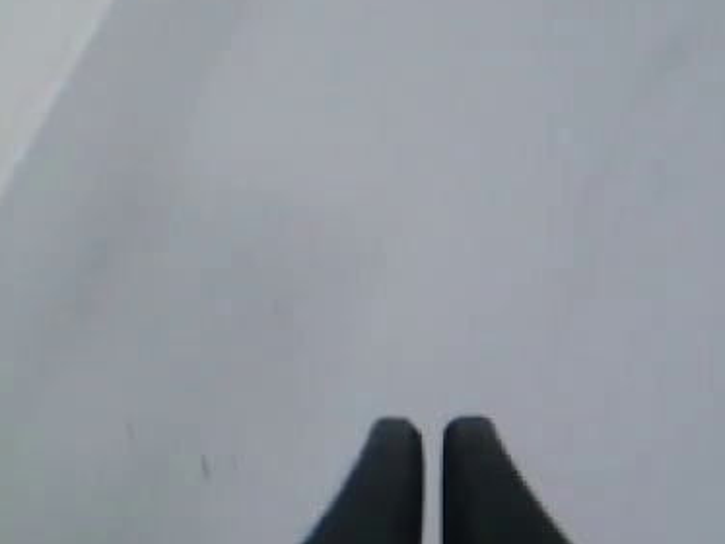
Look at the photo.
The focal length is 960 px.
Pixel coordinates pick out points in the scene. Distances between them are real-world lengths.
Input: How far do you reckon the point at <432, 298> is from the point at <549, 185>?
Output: ~131 millimeters
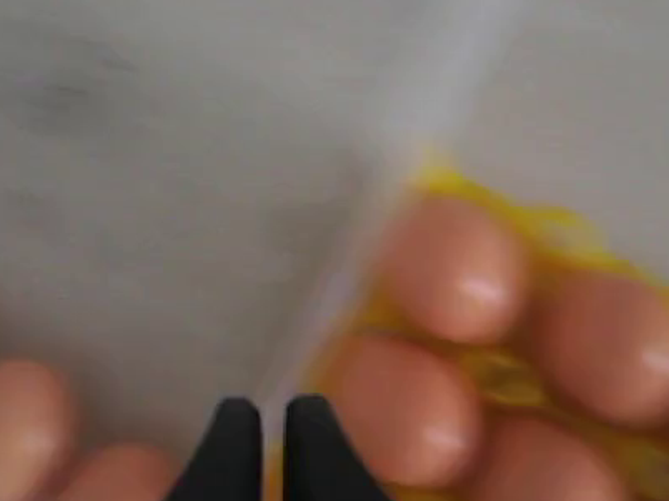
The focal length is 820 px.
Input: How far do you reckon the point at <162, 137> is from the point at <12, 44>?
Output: ~65 millimeters
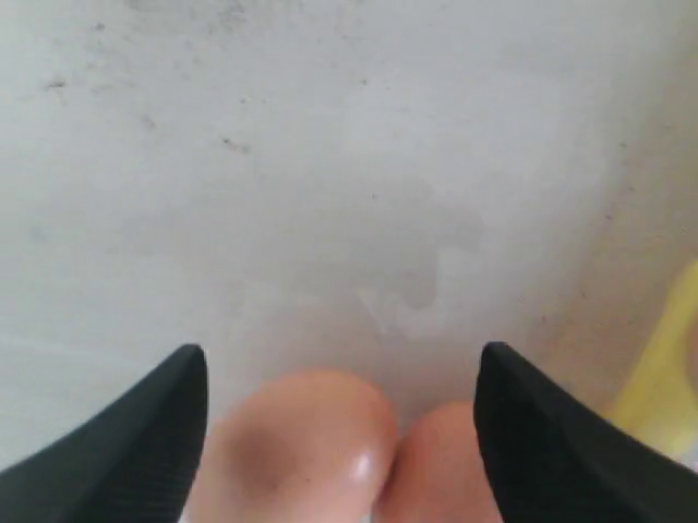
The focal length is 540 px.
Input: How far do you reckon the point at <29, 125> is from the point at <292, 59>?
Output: ~68 millimeters
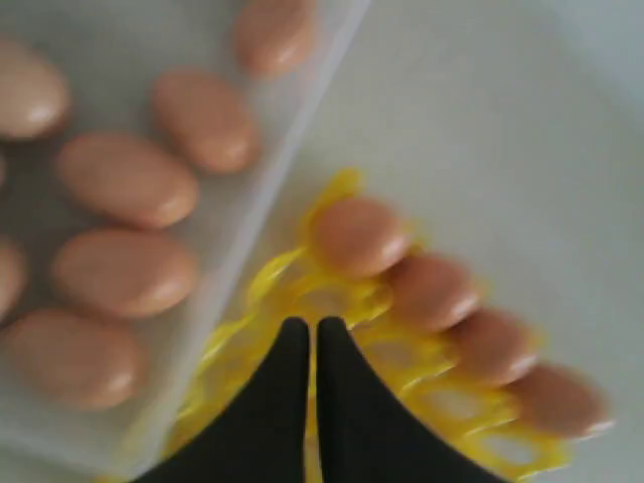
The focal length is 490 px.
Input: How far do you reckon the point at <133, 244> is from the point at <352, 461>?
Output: ~178 millimeters
